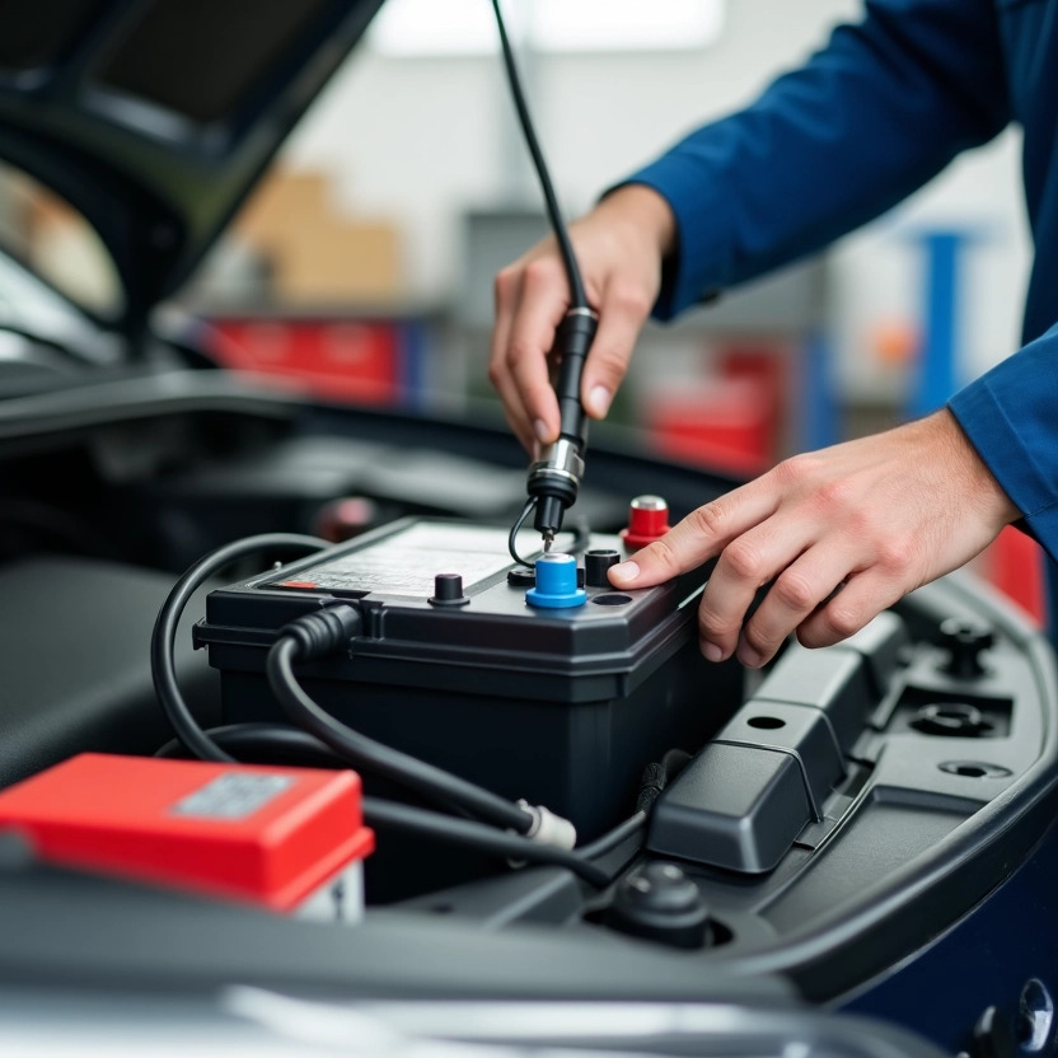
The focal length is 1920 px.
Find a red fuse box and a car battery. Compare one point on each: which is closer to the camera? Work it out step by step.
Red fuse box: pixel (197, 828), depth ≈ 71.3 cm
Car battery: pixel (490, 664), depth ≈ 83.6 cm
Comparison: 71.3 < 83.6
Closer: red fuse box
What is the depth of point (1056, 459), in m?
0.921
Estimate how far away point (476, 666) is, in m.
0.839
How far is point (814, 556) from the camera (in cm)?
89.8
